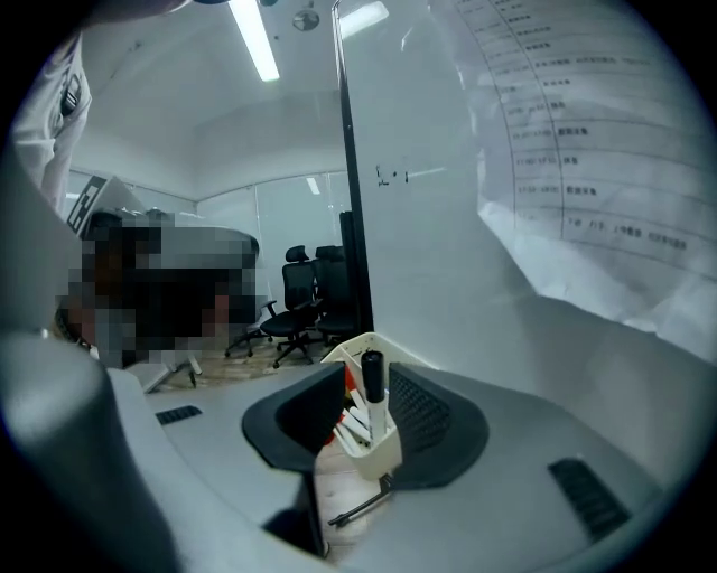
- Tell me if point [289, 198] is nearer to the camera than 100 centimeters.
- nope
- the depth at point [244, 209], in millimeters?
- 2178 millimeters
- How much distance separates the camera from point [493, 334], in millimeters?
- 98 millimeters
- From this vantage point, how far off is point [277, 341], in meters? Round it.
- 2.07 meters
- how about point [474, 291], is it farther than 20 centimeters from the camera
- nope
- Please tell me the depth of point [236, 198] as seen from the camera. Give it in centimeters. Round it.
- 211 centimeters
